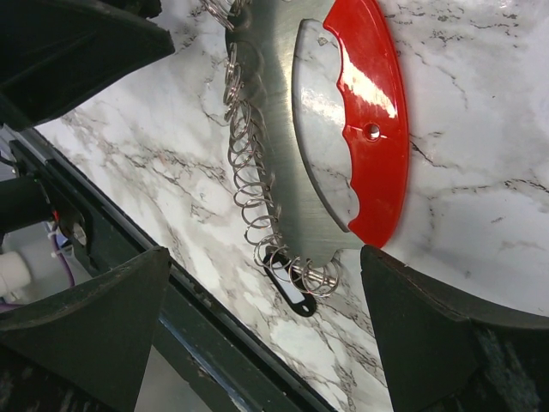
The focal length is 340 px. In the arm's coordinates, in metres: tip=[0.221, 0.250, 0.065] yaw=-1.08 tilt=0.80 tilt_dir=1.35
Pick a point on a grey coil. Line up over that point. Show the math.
Grey coil: at (319, 282)
Going straight down, the gripper lands at: (322, 215)
Error right in the picture ≈ -0.002 m
Error up in the picture ≈ -0.046 m
Picture right, in the arm's axes = (cos(yaw), sin(yaw)) = (cos(-1.08), sin(-1.08)) = (0.471, -0.882)
Picture up, in the arm's axes = (-sin(yaw), cos(yaw)) = (0.882, 0.471)
Move = error right × picture right + error up × picture up = -0.002 × (0.471, -0.882) + (-0.046) × (0.882, 0.471) = (-0.042, -0.020) m
New position = tip + move = (0.221, 0.250) + (-0.042, -0.020) = (0.179, 0.230) m
Length of the move = √((-0.042)² + (-0.020)²) = 0.047 m
Lined up to begin with (within 0.02 m)? 0.047 ≥ 0.02, so no
